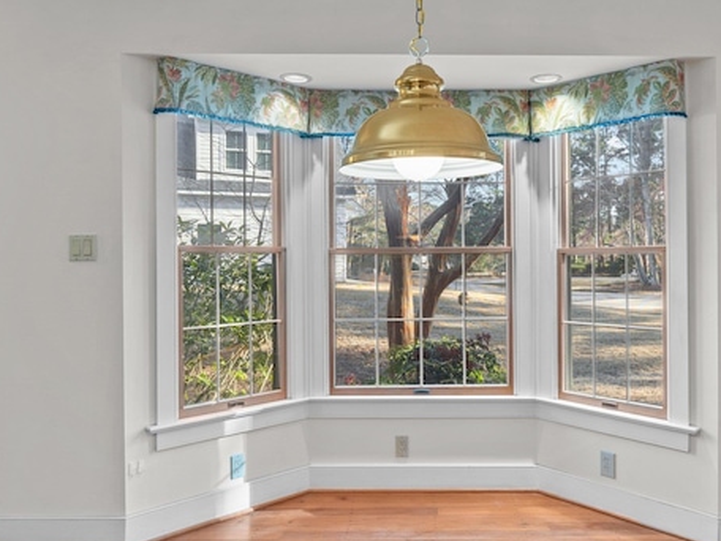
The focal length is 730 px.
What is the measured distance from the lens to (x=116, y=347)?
3566 mm

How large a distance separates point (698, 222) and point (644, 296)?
50 cm

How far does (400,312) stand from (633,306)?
4.40ft

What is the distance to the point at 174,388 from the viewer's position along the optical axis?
3769 mm

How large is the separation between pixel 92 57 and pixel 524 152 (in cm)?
237

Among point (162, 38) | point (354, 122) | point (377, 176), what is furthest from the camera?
point (354, 122)

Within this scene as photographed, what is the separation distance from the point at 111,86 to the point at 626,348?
2.95 m

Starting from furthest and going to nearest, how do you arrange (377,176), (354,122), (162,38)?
(354,122)
(162,38)
(377,176)

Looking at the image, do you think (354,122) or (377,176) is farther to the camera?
(354,122)

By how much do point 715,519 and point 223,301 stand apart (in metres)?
2.73

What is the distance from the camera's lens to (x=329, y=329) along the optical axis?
4.37m

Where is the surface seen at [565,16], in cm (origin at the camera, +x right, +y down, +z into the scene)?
(99, -123, 345)

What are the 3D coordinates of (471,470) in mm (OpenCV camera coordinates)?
(654, 1170, 4241)

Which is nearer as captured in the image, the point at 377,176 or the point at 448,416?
the point at 377,176

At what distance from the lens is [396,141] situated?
5.77ft

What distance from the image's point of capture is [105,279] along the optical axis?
3.55 m

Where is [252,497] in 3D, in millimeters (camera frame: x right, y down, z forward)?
(-591, 1247, 4074)

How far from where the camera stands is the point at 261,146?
13.7 ft

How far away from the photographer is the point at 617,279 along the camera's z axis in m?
3.91

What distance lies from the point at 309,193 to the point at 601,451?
2203 mm

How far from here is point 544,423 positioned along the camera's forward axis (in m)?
4.19

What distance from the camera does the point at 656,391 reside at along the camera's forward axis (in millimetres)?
3731
